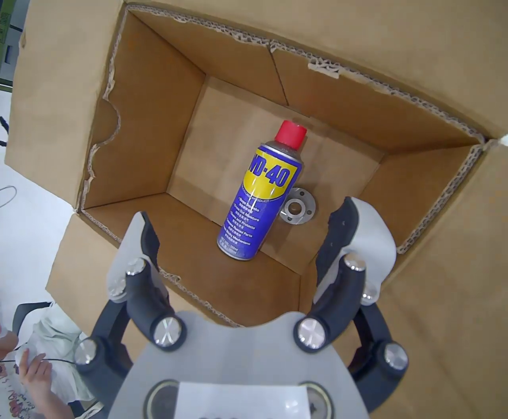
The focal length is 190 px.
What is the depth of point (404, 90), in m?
0.10
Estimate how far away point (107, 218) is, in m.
0.23
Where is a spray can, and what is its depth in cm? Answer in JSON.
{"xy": [272, 173], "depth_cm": 22.8}
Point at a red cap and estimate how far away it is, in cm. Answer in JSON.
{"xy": [291, 134], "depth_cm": 23.1}
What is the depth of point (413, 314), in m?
0.12
